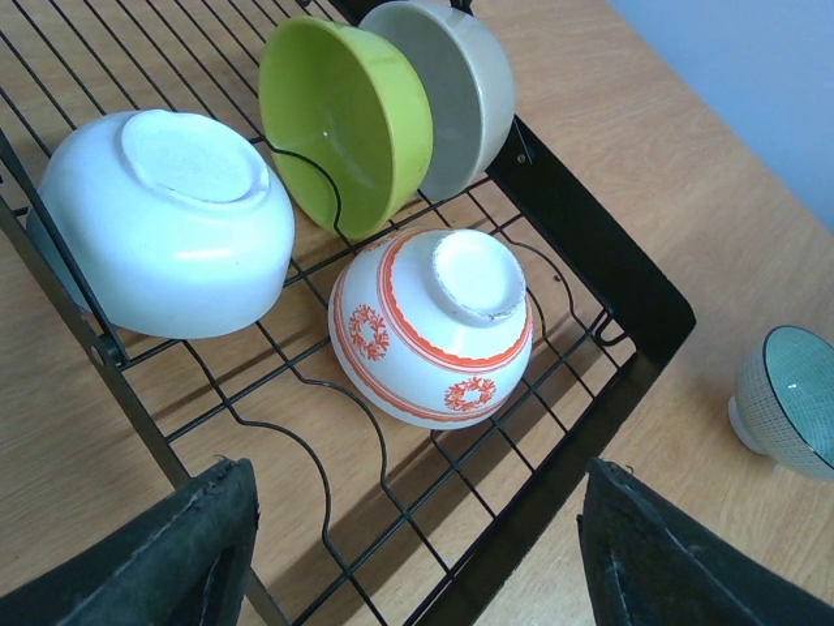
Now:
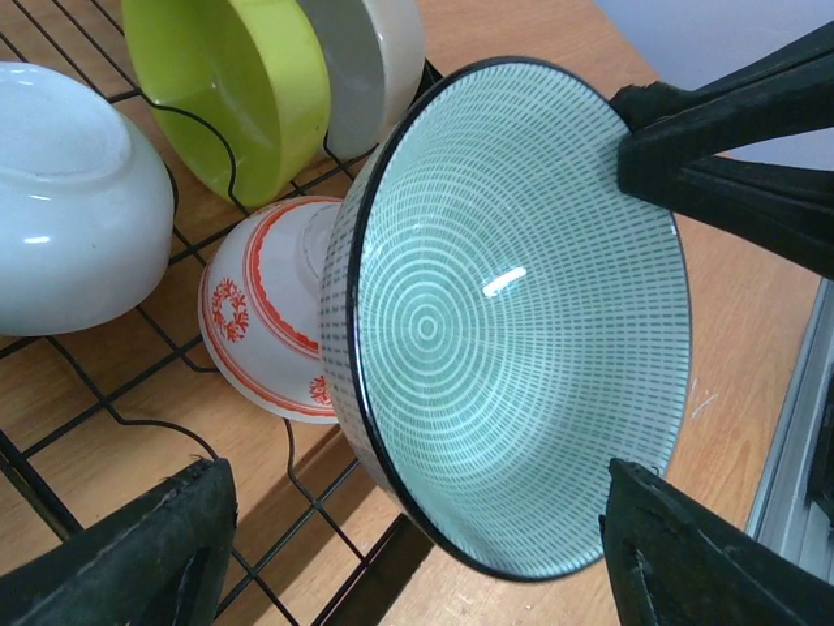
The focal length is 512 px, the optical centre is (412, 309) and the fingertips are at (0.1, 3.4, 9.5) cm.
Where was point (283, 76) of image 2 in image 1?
[399, 124]
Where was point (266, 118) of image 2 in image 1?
[373, 162]
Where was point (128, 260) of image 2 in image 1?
[261, 276]
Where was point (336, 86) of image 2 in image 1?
[435, 135]
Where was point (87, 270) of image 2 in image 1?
[230, 283]
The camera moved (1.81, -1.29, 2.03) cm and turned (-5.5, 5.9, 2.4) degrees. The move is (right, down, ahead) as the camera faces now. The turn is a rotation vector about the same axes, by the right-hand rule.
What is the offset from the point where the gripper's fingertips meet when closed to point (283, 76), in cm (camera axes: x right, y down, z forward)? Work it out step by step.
Match in image 1: (399, 124)
Lens distortion: small
With the camera's turn undone = (399, 124) rotated by (5.5, -5.9, -2.4) degrees = (335, 66)
Parallax in x = 335 − 283 = 52 px
Pixels from centre = 335 − 412 = -77 px
Depth = (focal length × move right − pixels from centre × move ahead) / parallax = (512 × 1.81 − (-77) × 2.03) / 52 = (926.72 − (-156.31)) / 52 = 1083.03 / 52 = 20.8 cm
Right of the camera = (x − centre x) × depth / focal length = (283 − 412) × 20.8 / 512 = -5.2 cm
Down from the camera = (y − centre y) × depth / focal length = (76 − 309) × 20.8 / 512 = -9.5 cm
From the fingertips = (right, down, depth) − fingertips = (-5.2, -9.5, 20.8) − (0.1, 3.4, 9.5) = (-5.3, -12.9, 11.3) cm
Between the fingers? no
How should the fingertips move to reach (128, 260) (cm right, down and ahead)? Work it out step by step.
Match in image 1: (261, 276)
Lens distortion: small
With the camera's turn undone = (261, 276) rotated by (5.5, -5.9, -2.4) degrees = (197, 232)
Parallax in x = 197 − 128 = 69 px
Pixels from centre = 197 − 412 = -215 px
Depth = (focal length × move right − pixels from centre × move ahead) / parallax = (512 × 1.81 − (-215) × 2.03) / 69 = (926.72 − (-436.45)) / 69 = 1363.17 / 69 = 19.8 cm
Right of the camera = (x − centre x) × depth / focal length = (128 − 412) × 19.8 / 512 = -11.0 cm
Down from the camera = (y − centre y) × depth / focal length = (260 − 309) × 19.8 / 512 = -1.9 cm
From the fingertips = (right, down, depth) − fingertips = (-11.0, -1.9, 19.8) − (0.1, 3.4, 9.5) = (-11.1, -5.3, 10.3) cm
Between the fingers? no
